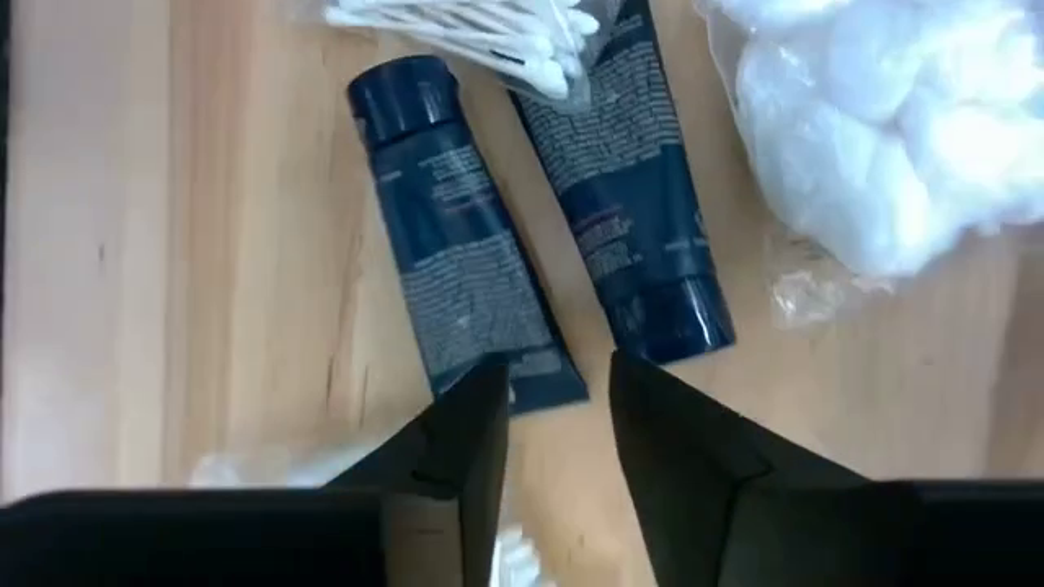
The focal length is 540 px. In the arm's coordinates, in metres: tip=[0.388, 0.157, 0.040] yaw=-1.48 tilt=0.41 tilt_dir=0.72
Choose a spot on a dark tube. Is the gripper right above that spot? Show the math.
Dark tube: pixel (610, 149)
Where the gripper would land: (596, 353)
Gap right in the picture ≈ 0.005 m
Gap up in the picture ≈ 0.053 m
Picture right, in the arm's axes = (cos(yaw), sin(yaw)) = (cos(-1.48), sin(-1.48)) = (0.091, -0.996)
Picture up, in the arm's axes = (-sin(yaw), cos(yaw)) = (0.996, 0.091)
Move = gap right × picture right + gap up × picture up = 0.005 × (0.091, -0.996) + 0.053 × (0.996, 0.091) = (0.053, 0.000) m
New position = tip + move = (0.388, 0.157) + (0.053, 0.000) = (0.441, 0.157) m
Distance to move = √(0.053² + 0.000²) = 0.053 m
Lined up (within 0.02 m)? 0.053 ≥ 0.02, so no
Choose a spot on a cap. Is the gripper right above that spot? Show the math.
Cap: pixel (403, 100)
Where the gripper would land: (596, 353)
Gap right in the picture ≈ -0.044 m
Gap up in the picture ≈ 0.065 m
Picture right, in the arm's axes = (cos(yaw), sin(yaw)) = (cos(-1.48), sin(-1.48)) = (0.091, -0.996)
Picture up, in the arm's axes = (-sin(yaw), cos(yaw)) = (0.996, 0.091)
Move = gap right × picture right + gap up × picture up = -0.044 × (0.091, -0.996) + 0.065 × (0.996, 0.091) = (0.061, 0.050) m
New position = tip + move = (0.388, 0.157) + (0.061, 0.050) = (0.449, 0.207) m
Distance to move = √(0.061² + 0.050²) = 0.079 m
Lined up (within 0.02 m)? 0.079 ≥ 0.02, so no
